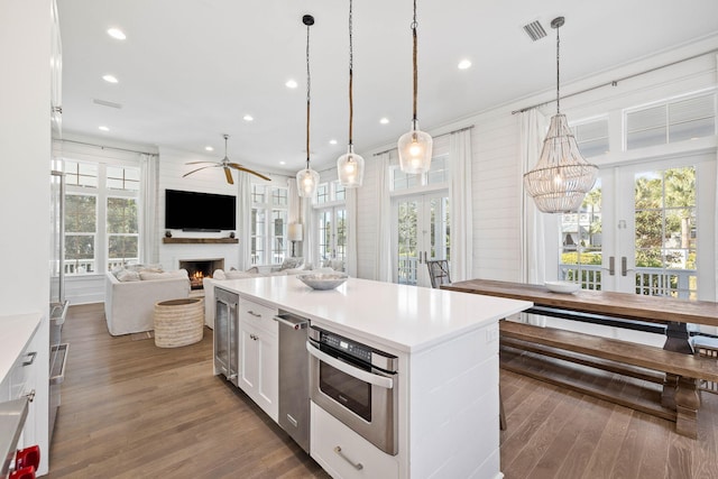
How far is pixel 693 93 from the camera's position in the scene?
3.20 metres

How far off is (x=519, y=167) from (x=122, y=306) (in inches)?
217

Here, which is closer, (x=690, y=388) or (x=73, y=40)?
(x=690, y=388)

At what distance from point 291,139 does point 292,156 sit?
115 cm

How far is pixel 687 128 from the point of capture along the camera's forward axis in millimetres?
3258

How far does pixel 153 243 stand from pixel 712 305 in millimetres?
7983

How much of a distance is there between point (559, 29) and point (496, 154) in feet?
5.96

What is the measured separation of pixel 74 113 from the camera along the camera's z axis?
4801mm

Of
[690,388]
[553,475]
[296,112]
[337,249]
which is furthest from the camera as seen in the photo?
[337,249]

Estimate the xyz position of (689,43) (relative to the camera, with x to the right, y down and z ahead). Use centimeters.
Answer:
(329, -195, 310)

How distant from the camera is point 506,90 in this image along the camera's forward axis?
4.09 m

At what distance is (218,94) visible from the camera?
4215 millimetres

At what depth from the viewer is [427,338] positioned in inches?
46.4

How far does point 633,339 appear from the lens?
11.5 ft

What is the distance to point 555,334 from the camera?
8.84 ft

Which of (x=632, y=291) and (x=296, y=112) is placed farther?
(x=296, y=112)

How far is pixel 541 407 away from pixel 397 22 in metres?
3.41

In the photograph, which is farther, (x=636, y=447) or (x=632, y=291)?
(x=632, y=291)

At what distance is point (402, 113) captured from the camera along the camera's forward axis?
4832 millimetres

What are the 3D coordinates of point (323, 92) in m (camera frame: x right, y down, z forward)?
(-0.47, -1.96, 4.17)

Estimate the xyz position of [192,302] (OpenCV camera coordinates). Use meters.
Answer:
(-2.11, 0.80, 3.95)

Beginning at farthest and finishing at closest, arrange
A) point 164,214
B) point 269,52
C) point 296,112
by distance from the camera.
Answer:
1. point 164,214
2. point 296,112
3. point 269,52

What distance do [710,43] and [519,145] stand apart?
6.06 ft
